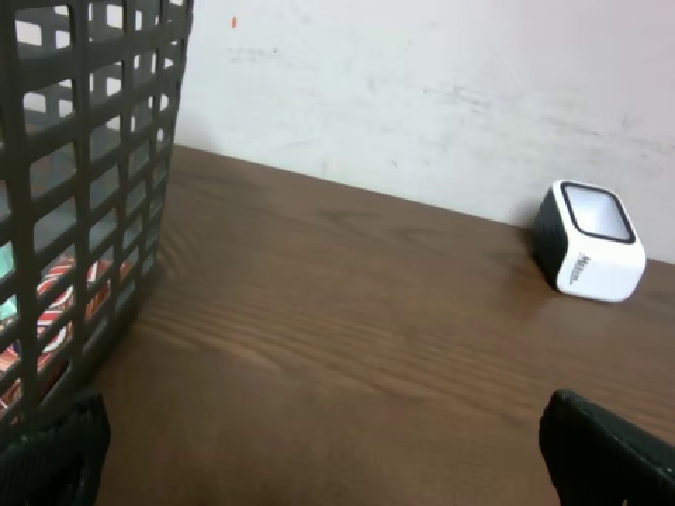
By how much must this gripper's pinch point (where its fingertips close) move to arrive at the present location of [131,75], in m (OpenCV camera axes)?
(-0.087, -0.113, 0.103)

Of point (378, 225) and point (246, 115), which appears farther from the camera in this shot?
point (246, 115)

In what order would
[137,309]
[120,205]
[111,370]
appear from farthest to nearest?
[137,309]
[111,370]
[120,205]

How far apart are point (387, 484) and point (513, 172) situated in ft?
1.46

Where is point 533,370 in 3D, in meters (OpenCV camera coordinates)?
(0.160, 0.096, 0.377)

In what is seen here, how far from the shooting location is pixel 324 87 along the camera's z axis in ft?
1.84

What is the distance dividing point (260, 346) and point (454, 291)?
208 mm

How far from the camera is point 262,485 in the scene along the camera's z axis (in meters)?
0.25

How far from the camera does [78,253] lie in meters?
0.20

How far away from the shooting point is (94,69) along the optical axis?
0.17 m

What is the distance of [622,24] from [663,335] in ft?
1.08

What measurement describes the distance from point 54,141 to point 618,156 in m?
0.60

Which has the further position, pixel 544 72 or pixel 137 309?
pixel 544 72

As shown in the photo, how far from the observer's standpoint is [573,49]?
0.51m

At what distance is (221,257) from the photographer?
1.367 feet

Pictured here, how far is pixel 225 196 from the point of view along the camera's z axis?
520 millimetres

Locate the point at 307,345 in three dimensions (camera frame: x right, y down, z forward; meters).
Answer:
(-0.023, 0.070, 0.347)

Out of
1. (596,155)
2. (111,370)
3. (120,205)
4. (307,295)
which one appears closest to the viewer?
(120,205)

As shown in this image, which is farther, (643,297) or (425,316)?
(643,297)

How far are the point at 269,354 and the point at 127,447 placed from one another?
0.366ft

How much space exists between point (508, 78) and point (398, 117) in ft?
0.43

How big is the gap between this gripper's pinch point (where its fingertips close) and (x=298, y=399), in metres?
0.22

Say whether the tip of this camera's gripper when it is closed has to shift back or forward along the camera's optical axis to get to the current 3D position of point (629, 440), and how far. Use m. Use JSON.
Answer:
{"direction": "back", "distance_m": 0.024}

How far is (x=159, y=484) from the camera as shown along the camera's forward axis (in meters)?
0.24

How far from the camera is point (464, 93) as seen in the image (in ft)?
1.79

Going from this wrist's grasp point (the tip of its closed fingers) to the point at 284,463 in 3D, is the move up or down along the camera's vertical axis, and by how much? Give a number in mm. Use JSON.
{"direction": "down", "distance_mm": 88}

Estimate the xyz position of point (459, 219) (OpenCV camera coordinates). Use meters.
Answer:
(0.156, -0.042, 0.594)
